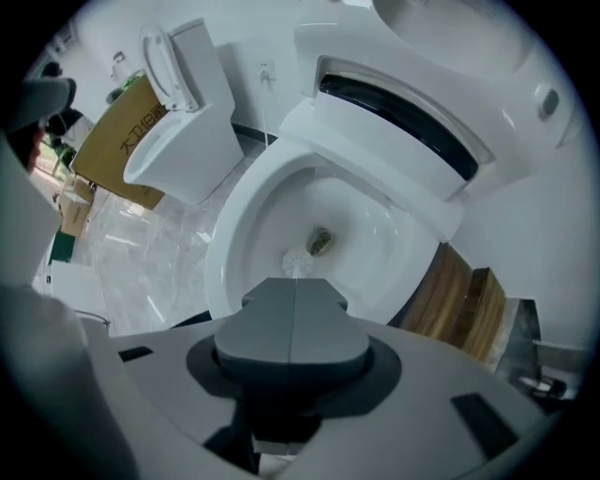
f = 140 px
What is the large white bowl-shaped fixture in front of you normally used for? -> It is a toilet, normally used for disposing of human waste by flushing it away.
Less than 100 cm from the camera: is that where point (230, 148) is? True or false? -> true
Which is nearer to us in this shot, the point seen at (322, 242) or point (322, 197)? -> point (322, 197)
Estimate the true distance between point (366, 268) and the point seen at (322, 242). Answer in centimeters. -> roughly 19.9 cm
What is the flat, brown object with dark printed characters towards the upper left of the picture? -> It looks like a cardboard box or a sheet of cardboard.
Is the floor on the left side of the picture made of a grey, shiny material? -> Yes, the floor there is grey and shiny.
